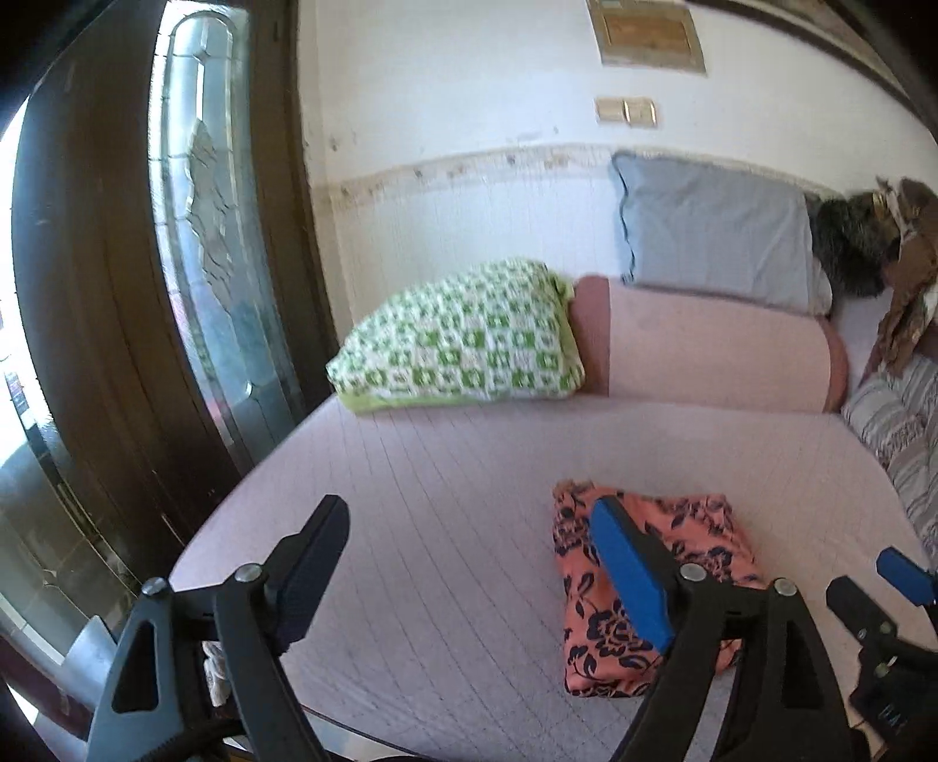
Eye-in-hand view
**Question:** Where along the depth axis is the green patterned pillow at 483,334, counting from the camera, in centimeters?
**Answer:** 73.6 cm

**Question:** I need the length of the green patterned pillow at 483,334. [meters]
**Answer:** 0.509 m

